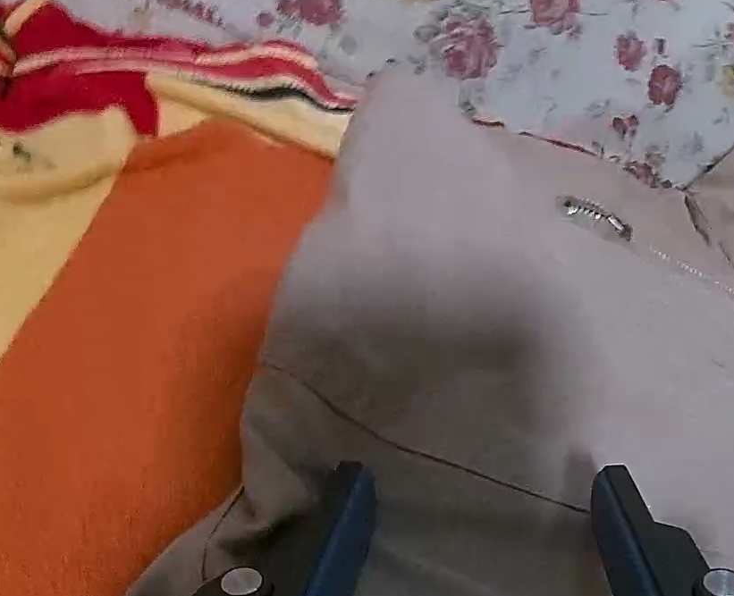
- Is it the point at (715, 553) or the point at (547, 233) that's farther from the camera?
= point at (547, 233)
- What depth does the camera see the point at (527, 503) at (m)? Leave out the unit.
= 0.105
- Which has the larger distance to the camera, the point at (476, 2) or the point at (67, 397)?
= point at (476, 2)
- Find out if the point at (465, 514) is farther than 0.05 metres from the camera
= Yes
